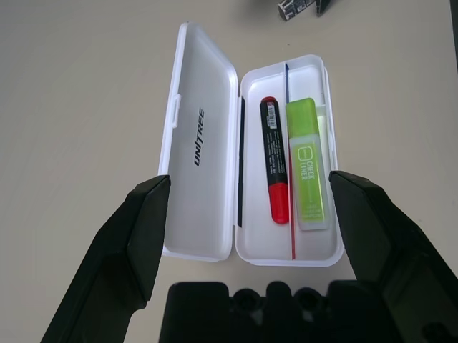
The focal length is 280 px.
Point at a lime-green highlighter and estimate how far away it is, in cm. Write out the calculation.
Position in the image: (309, 181)
Endpoints: (299, 100), (314, 229)
Apparent span = sqrt((314 - 299)^2 + (229 - 100)^2) = 130 px
Actual span ≈ 11.1 cm
Depth = focal length * actual span / apparent span = 280 * 11.1 / 130 = 23.9 cm
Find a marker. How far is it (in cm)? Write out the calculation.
Position in the image: (274, 151)
Endpoints: (266, 161), (284, 159)
Apparent span = sqrt((284 - 266)^2 + (161 - 159)^2) = 18 px
Actual span ≈ 1.6 cm
Depth = focal length * actual span / apparent span = 280 * 1.6 / 18 = 24.9 cm
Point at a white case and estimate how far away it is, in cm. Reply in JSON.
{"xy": [212, 203], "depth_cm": 23.7}
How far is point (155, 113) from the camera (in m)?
0.360
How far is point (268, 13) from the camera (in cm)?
34.4
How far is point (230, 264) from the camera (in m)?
0.246
